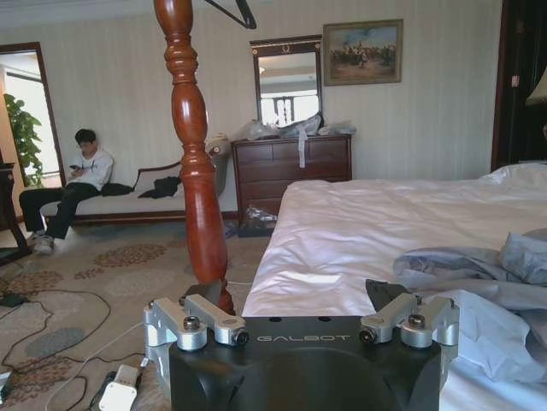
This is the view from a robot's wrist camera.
how far away is the point at 179,281 from the camera in this shot
Report lengths in m. Leave out the unit.
Answer: 2.27
Seen from the camera, which is farther off, the point at 302,194 or the point at 370,136?
Answer: point at 370,136
What's the camera's distance to the point at 287,148 in m? Leave out the unit.
Answer: 3.31
